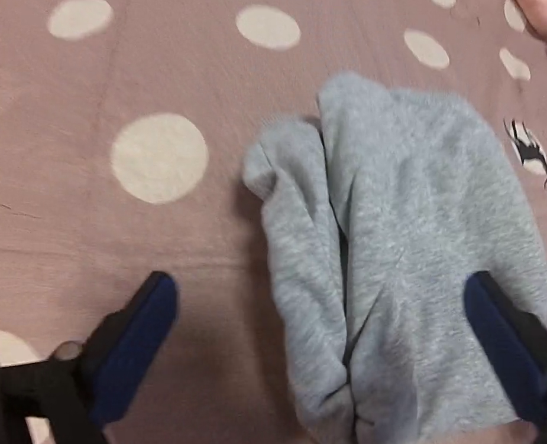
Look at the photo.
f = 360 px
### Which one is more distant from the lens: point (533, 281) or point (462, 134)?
point (462, 134)

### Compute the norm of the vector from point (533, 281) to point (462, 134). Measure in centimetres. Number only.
11.5

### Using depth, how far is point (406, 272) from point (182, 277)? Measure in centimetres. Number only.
13.0

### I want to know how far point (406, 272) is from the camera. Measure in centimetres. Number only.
19.6

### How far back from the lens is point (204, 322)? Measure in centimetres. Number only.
20.1

